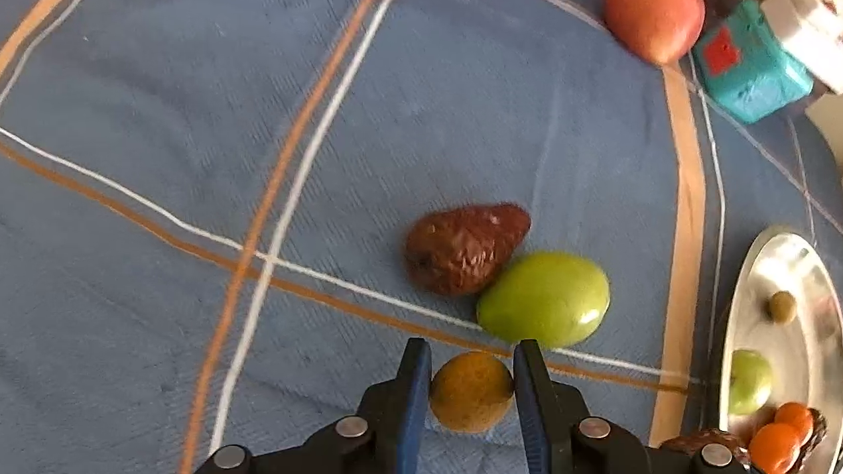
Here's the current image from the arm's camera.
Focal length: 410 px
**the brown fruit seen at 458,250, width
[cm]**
3.0

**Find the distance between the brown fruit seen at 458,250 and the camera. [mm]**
134

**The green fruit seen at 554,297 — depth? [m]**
0.139

